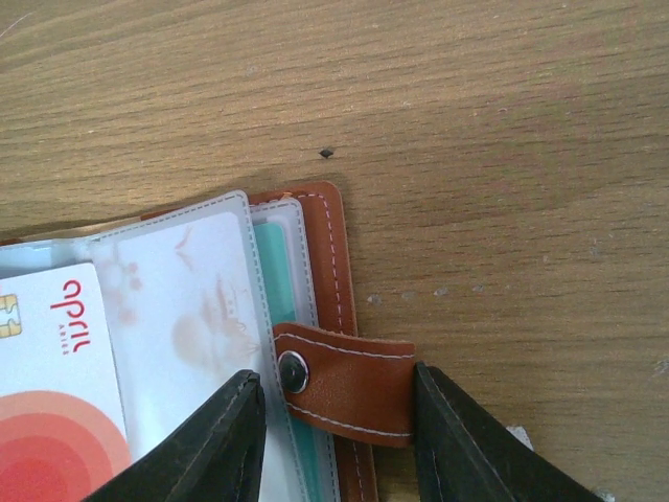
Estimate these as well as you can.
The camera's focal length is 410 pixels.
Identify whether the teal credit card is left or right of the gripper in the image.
Left

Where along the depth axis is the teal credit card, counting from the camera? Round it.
10 centimetres

